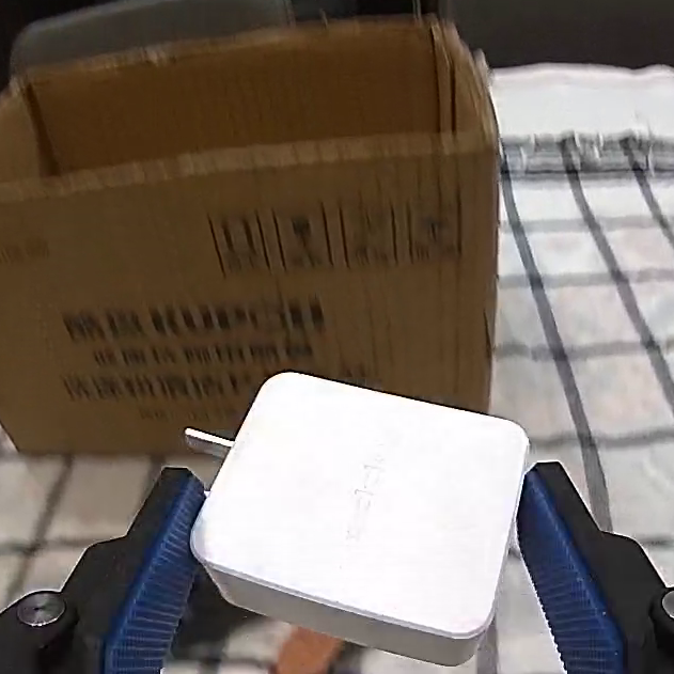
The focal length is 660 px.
For a two-finger grasp, how wide is the white charger at x=358, y=516 in inches? Leave out the unit.
2.0

depth from camera for the cardboard box at x=150, y=232
Report lengths in inches. Leave out the unit.
8.4

Depth estimate for the white charger at x=358, y=516, please. Report lengths in inches. Leave out the unit.
4.3

